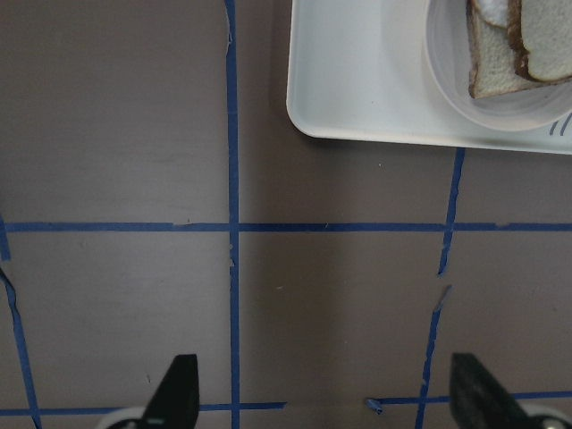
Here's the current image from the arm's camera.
Along the tool's pointing axis, how far past the tip is the bread at pixel x=539, y=22? ~0.230 meters
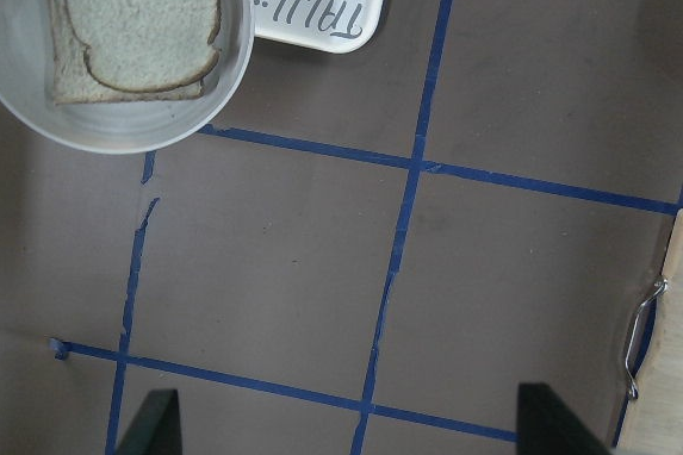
Along the tool's pointing axis, how far past the tip is the plate at pixel x=11, y=50? ~0.237 meters
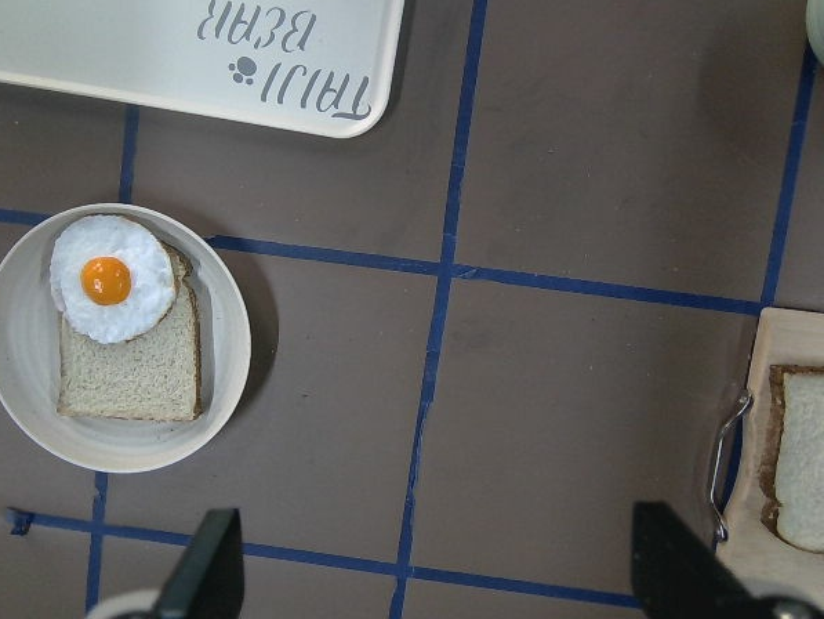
Along the tool's pointing axis, how far past the tip is the plate at pixel x=21, y=318? ~0.326 meters
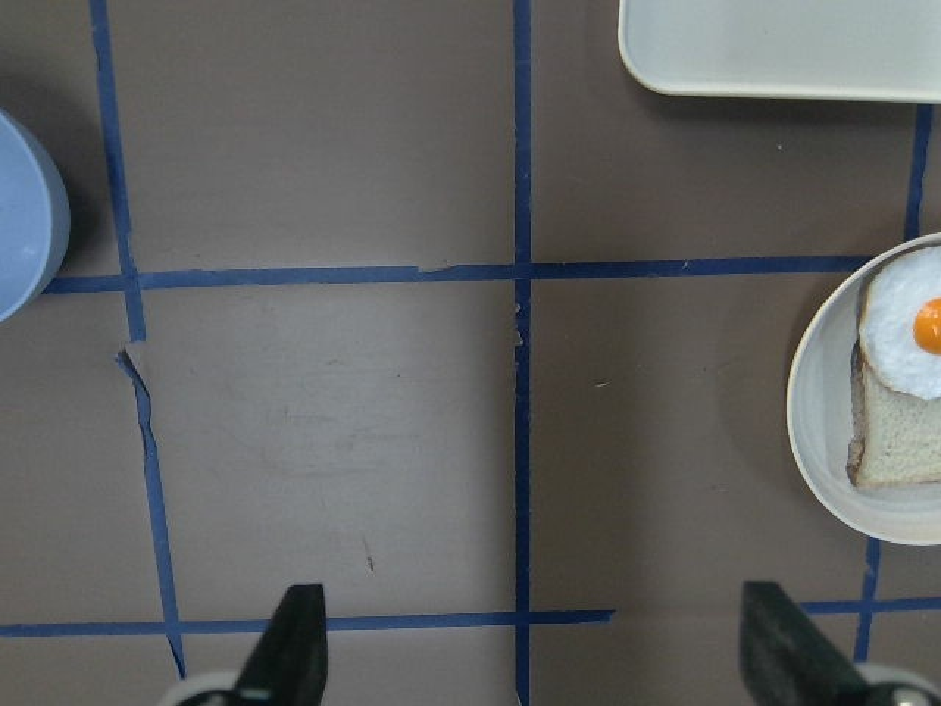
Along the tool's pointing axis, how far past the tip is the fried egg at pixel x=900, y=322? ~0.255 meters
